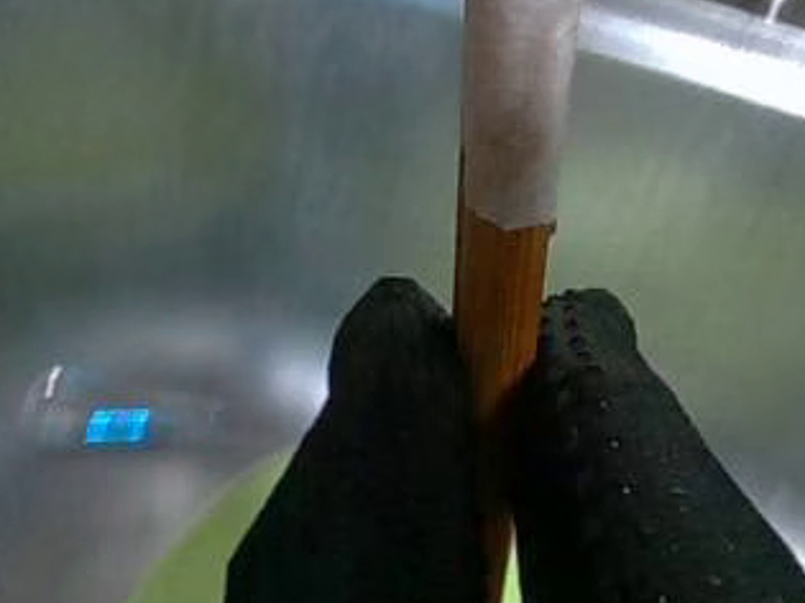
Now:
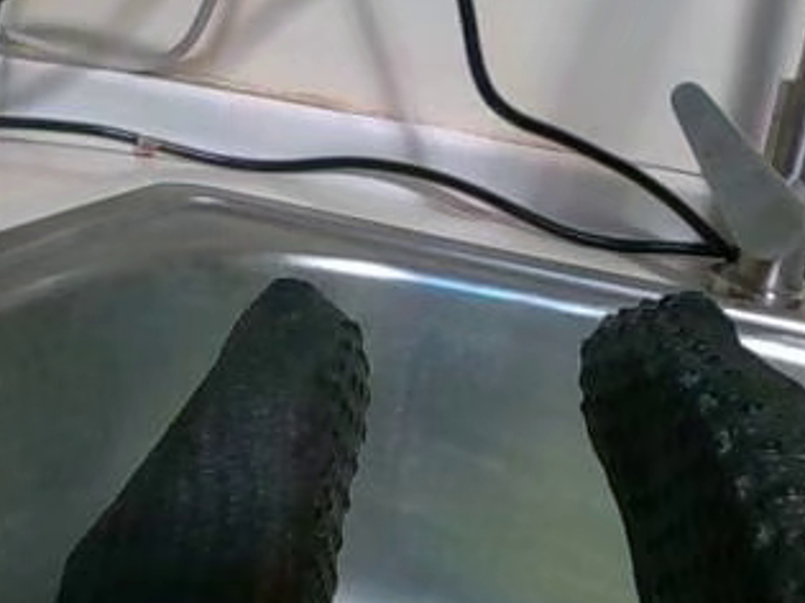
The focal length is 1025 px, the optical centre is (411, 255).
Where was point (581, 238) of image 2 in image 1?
out of view
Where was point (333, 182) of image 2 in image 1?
out of view
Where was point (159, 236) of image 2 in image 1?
out of view
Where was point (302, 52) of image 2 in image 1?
out of view
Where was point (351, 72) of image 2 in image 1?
out of view
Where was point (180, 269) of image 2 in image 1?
out of view
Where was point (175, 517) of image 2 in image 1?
on the gripper
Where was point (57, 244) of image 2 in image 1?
out of view
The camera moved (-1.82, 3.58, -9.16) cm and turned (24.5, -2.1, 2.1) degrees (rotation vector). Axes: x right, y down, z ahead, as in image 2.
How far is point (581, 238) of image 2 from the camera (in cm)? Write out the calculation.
In image 1: out of view, so can't triangulate
Depth ≈ 45.7 cm
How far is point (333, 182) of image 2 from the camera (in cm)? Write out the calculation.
In image 1: out of view, so can't triangulate
Depth ≈ 50.0 cm
